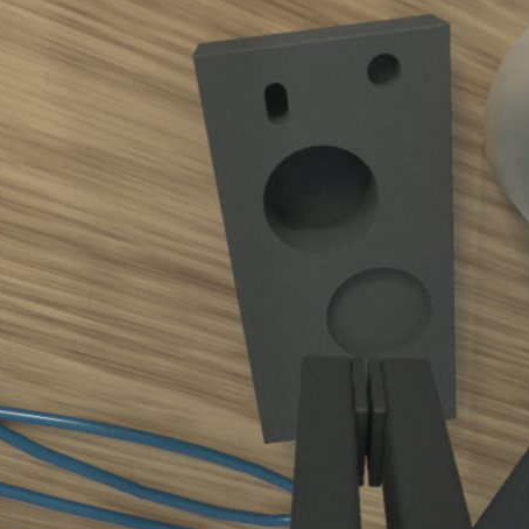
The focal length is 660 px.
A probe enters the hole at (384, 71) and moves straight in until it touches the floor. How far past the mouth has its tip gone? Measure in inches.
0.2
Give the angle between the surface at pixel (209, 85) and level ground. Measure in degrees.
0
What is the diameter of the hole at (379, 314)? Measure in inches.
1.4
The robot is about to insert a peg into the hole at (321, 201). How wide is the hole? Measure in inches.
1.4
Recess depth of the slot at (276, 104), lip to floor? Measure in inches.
0.4
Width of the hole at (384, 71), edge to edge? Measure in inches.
0.4
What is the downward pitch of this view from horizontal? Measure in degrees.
63
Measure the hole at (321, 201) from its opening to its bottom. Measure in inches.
0.8
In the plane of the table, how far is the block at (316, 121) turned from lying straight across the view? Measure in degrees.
82
